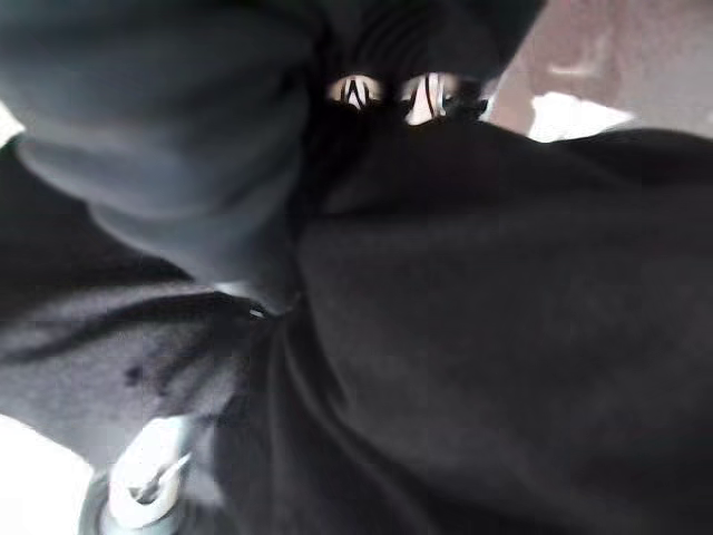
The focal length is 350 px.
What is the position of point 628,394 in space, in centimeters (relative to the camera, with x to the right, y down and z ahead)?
(5.3, 2.0, 6.4)

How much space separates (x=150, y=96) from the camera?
0.204 ft

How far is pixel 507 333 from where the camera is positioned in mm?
73

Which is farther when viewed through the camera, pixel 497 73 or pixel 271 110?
pixel 497 73

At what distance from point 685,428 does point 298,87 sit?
0.302ft

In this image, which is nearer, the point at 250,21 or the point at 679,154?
the point at 250,21

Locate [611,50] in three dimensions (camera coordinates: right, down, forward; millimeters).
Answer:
(348, -299, 447)

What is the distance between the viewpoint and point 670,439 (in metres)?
0.061

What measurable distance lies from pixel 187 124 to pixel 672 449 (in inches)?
4.18

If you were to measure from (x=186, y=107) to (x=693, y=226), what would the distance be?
10.0 centimetres

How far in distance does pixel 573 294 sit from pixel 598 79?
575 millimetres

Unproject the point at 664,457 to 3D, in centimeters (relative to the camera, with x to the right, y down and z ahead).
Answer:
(5.7, 3.0, 6.1)

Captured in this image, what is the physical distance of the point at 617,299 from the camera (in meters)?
0.068

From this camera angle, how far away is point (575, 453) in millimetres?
65

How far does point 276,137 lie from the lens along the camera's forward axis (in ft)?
0.219

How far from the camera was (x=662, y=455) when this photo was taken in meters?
0.062

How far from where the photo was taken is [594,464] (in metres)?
0.064

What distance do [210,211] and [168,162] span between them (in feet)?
0.045

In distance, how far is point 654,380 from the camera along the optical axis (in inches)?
2.48

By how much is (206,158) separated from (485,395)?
0.234 ft

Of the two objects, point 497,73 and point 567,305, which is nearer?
point 567,305
